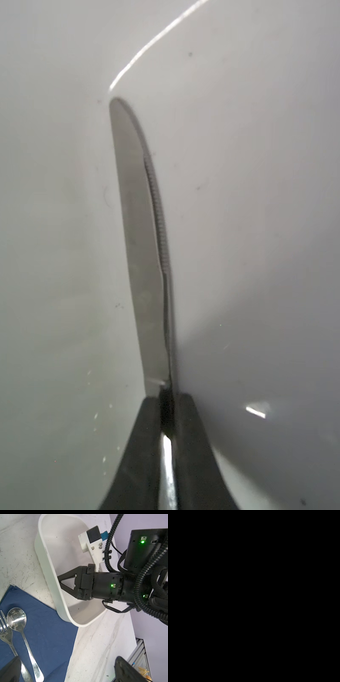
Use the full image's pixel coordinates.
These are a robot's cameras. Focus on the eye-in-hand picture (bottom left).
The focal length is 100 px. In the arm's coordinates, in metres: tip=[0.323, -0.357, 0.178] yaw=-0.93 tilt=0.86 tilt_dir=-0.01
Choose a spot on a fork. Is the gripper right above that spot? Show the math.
Fork: at (4, 630)
Going straight down, the gripper lands at: (25, 641)
Error right in the picture ≈ -0.041 m
Error up in the picture ≈ 0.022 m
Picture right, in the arm's axes = (cos(yaw), sin(yaw)) = (cos(-0.93), sin(-0.93)) = (0.598, -0.802)
Picture up, in the arm's axes = (-sin(yaw), cos(yaw)) = (0.802, 0.598)
Move = error right * picture right + error up * picture up = -0.041 * (0.598, -0.802) + 0.022 * (0.802, 0.598) = (-0.007, 0.046) m
New position = tip + move = (0.323, -0.357) + (-0.007, 0.046) = (0.316, -0.311) m
Distance to move = sqrt((-0.007)^2 + 0.046^2) = 0.047 m
Lined up (within 0.02 m)? 0.047 >= 0.02, so no
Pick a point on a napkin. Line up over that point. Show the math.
Napkin: at (49, 634)
Going straight down, the gripper lands at: (25, 641)
Error right in the picture ≈ 0.053 m
Error up in the picture ≈ 0.011 m
Picture right, in the arm's axes = (cos(yaw), sin(yaw)) = (cos(-0.93), sin(-0.93)) = (0.598, -0.802)
Picture up, in the arm's axes = (-sin(yaw), cos(yaw)) = (0.802, 0.598)
Move = error right * picture right + error up * picture up = 0.053 * (0.598, -0.802) + 0.011 * (0.802, 0.598) = (0.041, -0.036) m
New position = tip + move = (0.323, -0.357) + (0.041, -0.036) = (0.364, -0.393) m
Distance to move = sqrt(0.041^2 + (-0.036)^2) = 0.055 m
Lined up already (within 0.02 m)? 0.055 >= 0.02, so no
